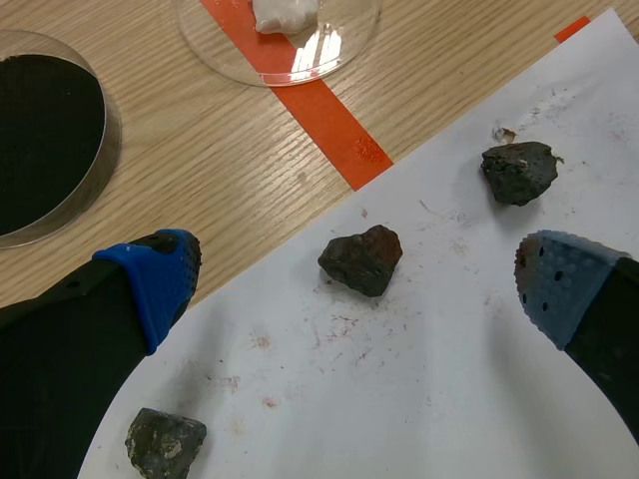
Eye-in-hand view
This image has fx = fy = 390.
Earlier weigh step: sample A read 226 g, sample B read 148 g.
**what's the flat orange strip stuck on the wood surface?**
orange tape

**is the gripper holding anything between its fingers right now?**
No, the fingers are open and not holding anything.

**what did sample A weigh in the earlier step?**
226 g

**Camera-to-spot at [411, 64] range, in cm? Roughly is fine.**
About 17 cm from the camera.

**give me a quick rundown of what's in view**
Three dark rocks sit on a white sheet laid over a wood-grain table, with reddish-brown crumbs and smudges around them. Two round clear dishes are on the table, one with a dark fill and the other with a white lump, and orange tape runs under the sheet. Gripper fingers with blue textured tips come in from the left and right.

